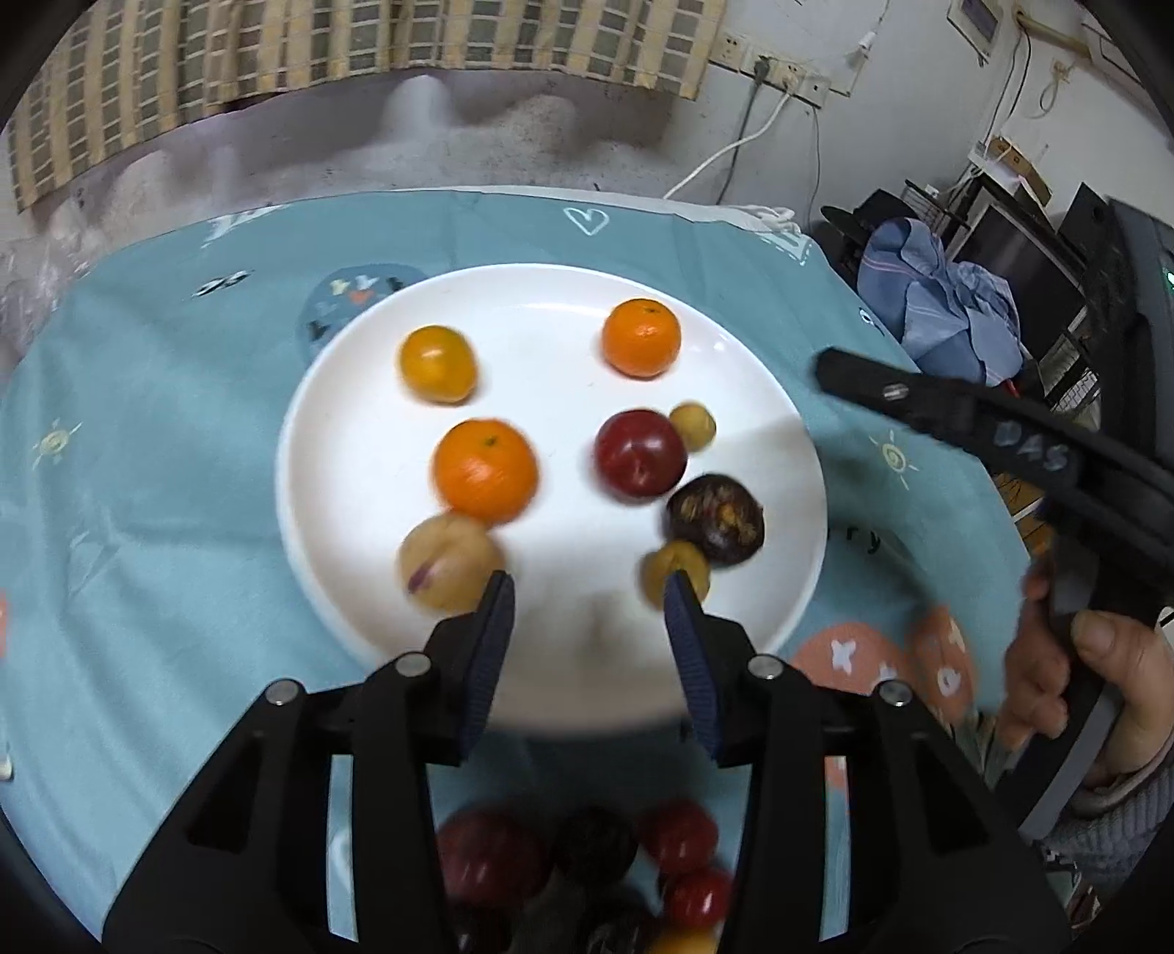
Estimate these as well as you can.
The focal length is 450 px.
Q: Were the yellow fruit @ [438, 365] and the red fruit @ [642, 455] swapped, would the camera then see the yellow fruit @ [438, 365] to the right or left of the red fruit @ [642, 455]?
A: right
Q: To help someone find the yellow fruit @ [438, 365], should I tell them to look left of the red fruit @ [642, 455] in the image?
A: yes
